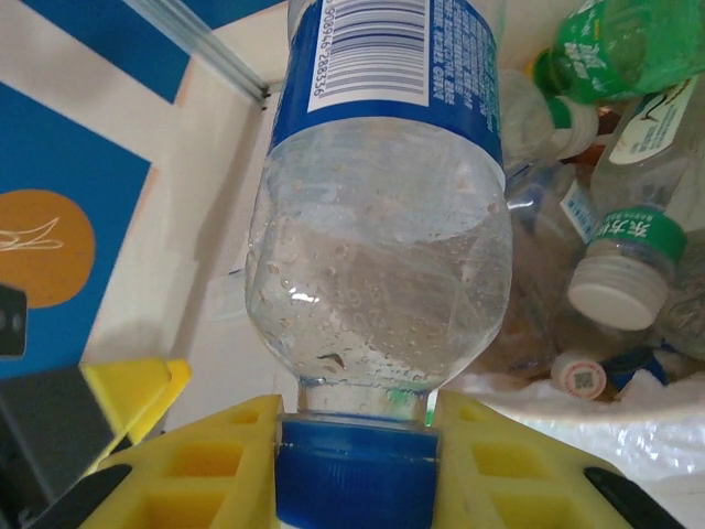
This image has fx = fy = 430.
How far away from the viewer does the piled bottles at column 622, row 237 sit? Answer: The distance from the camera to the piled bottles at column 622, row 237 is 21.1 centimeters.
How far away from the viewer does the surface at column 35, row 177 sit? Answer: The distance from the camera to the surface at column 35, row 177 is 57.4 centimeters.
How far away from the viewer does the surface at column 207, row 363 sit? Answer: The distance from the camera to the surface at column 207, row 363 is 67.1 centimeters.
How far away from the viewer does the surface at column 403, row 429 sit? Answer: The distance from the camera to the surface at column 403, row 429 is 7.3 centimeters.
How far away from the viewer does the surface at column 314, row 500 sit? Answer: The distance from the camera to the surface at column 314, row 500 is 7.0 centimeters.
How far away from the viewer does the surface at column 99, row 107 sit? Answer: The distance from the camera to the surface at column 99, row 107 is 63.2 centimeters.
What's the distance between the piled bottles at column 622, row 237 and the surface at column 99, row 107? Answer: The actual distance between the piled bottles at column 622, row 237 and the surface at column 99, row 107 is close to 69.1 centimeters.
Which of the surface at column 364, row 344 and the surface at column 632, row 45 is at the greater distance from the camera? Answer: From the camera's viewpoint, the farther of the surface at column 364, row 344 and the surface at column 632, row 45 is the surface at column 632, row 45.
